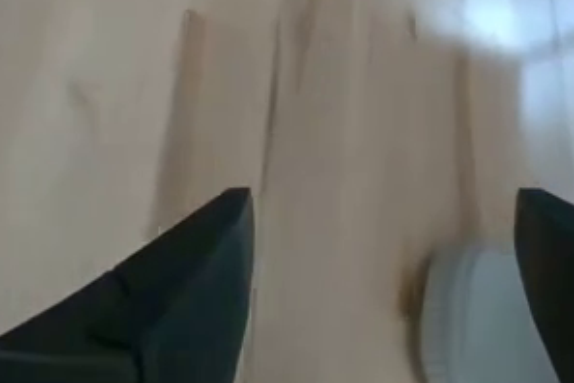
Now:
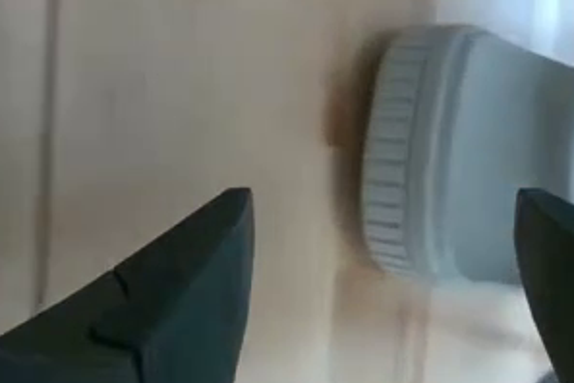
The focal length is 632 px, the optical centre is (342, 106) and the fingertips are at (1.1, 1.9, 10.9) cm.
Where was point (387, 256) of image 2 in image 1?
out of view
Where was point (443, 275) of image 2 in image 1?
out of view
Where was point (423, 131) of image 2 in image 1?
[452, 300]
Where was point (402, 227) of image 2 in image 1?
[445, 363]
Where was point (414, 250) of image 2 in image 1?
[451, 379]
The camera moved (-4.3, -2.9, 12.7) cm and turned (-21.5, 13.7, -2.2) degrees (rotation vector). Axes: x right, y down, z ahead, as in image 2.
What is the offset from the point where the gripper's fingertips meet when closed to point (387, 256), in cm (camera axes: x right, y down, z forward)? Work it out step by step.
Match in image 1: out of view, so can't triangulate
Depth by eye ≈ 18.0 cm
Right of the camera = (x - centre x) × depth / focal length = (387 - 342) × 18.0 / 632 = 1.3 cm
Down from the camera = (y - centre y) × depth / focal length = (256 - 106) × 18.0 / 632 = 4.3 cm
From the fingertips = (right, down, depth) - fingertips = (1.3, 4.3, 18.0) - (1.1, 1.9, 10.9) = (0.2, 2.4, 7.1) cm
Is that point where the fingertips would close? no
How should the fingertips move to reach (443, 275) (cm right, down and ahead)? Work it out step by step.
Match in image 1: out of view, so can't triangulate
Depth by eye ≈ 17.5 cm
Right of the camera = (x - centre x) × depth / focal length = (443 - 342) × 17.5 / 632 = 2.8 cm
Down from the camera = (y - centre y) × depth / focal length = (275 - 106) × 17.5 / 632 = 4.7 cm
From the fingertips = (right, down, depth) - fingertips = (2.8, 4.7, 17.5) - (1.1, 1.9, 10.9) = (1.7, 2.8, 6.6) cm
Is that point where the fingertips would close? no
